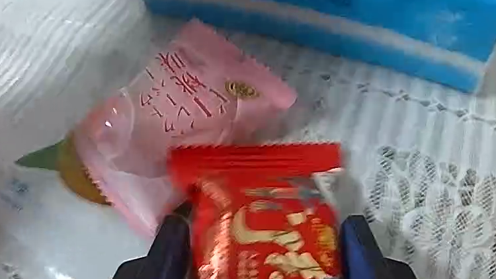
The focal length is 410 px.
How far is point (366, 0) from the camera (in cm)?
12.7
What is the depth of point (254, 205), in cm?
10.8
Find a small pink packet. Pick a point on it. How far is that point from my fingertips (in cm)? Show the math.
Where the fingertips would meet: at (267, 236), depth: about 12.9 cm
Small pink packet: at (198, 93), depth: about 13.1 cm
Forward = object depth - fingertip depth = 13.1 - 12.9 = 0.2 cm
Right of the fingertips: about -2.2 cm
Down from the fingertips: about -4.6 cm
Distance = sqrt(forward^2 + right^2 + down^2) = sqrt(0.2^2 + (-2.2)^2 + (-4.6)^2) = 5.1 cm
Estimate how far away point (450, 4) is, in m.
0.11
